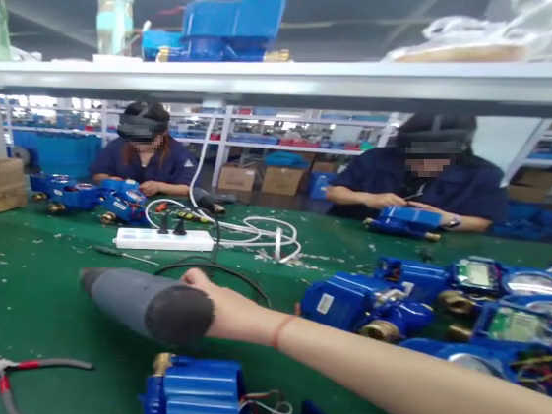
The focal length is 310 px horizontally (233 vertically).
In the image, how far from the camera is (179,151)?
136.1cm

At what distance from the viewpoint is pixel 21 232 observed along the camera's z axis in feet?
2.040

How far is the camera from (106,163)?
1287 mm

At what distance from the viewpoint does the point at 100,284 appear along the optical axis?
12.45 inches

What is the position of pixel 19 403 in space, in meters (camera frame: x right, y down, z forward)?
(-0.245, 0.266, 0.227)

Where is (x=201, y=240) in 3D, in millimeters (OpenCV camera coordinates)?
(-173, 107, 752)

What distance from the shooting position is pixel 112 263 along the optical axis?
1.933 feet

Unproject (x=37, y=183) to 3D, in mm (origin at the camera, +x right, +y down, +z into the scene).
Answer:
(-775, -120, 876)

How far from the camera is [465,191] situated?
53.03 inches

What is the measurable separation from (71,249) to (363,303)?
56.3 cm

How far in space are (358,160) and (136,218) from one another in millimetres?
1101

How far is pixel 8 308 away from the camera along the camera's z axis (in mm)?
355

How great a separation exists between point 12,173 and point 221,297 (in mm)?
870

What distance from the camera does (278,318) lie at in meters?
0.305

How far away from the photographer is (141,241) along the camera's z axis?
2.213 ft
